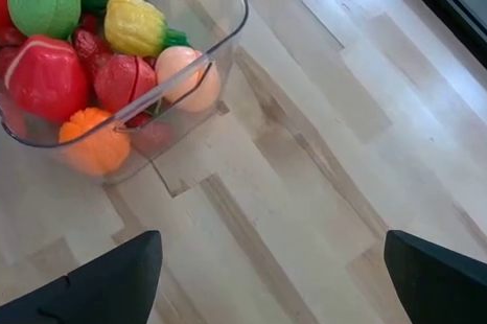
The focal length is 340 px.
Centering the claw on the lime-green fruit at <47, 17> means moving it 17.0 centimeters left and 8.7 centimeters up.
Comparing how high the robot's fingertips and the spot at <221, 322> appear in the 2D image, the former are higher.
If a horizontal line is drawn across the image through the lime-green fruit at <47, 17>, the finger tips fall below it.
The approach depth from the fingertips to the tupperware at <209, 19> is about 29.1 centimeters.
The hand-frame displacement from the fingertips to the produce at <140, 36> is 10.4 centimeters left, 7.4 centimeters up and 21.5 centimeters forward.
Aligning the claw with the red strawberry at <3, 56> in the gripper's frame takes 20.9 centimeters left and 5.8 centimeters up.
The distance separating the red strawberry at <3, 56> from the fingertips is 29.1 centimeters.
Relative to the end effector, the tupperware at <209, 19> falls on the left.
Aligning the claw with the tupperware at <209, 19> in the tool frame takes 5.4 centimeters left and 9.4 centimeters up.
